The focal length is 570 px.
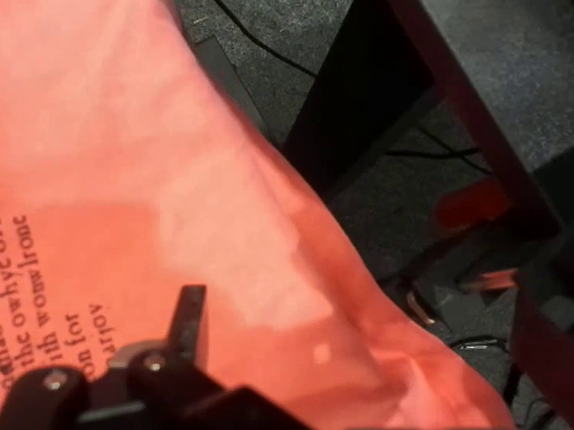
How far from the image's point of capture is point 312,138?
572mm

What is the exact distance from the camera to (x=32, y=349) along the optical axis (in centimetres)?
18.7

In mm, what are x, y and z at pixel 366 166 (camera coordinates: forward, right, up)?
(541, 74, 46)

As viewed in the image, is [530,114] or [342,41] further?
[342,41]

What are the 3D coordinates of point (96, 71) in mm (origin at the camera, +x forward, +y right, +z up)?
(206, -70, 53)

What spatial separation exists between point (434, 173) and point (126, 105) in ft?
2.701

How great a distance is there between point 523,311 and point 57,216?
0.152 meters

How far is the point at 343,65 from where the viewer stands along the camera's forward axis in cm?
43.8

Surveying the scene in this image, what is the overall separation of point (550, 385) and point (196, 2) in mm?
1034

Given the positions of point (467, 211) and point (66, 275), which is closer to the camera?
point (66, 275)

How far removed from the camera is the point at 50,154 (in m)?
0.199

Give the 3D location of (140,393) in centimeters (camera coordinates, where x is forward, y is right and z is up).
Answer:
(10.7, -2.8, -3.5)

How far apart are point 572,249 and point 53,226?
159 millimetres

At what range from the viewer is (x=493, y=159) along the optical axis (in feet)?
0.575

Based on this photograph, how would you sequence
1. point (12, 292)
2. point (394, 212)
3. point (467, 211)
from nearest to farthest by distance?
point (12, 292) → point (467, 211) → point (394, 212)

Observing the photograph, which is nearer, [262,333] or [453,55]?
[453,55]

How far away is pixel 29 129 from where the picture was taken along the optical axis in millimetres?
199

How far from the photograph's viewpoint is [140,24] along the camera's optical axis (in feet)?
0.693

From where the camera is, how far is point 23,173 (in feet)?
0.643

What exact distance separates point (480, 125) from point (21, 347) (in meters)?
0.164

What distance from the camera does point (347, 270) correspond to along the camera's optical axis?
21.9 cm

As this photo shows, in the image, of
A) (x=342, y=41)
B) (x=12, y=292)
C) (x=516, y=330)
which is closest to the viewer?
(x=516, y=330)

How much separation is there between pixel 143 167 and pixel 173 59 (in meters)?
0.044
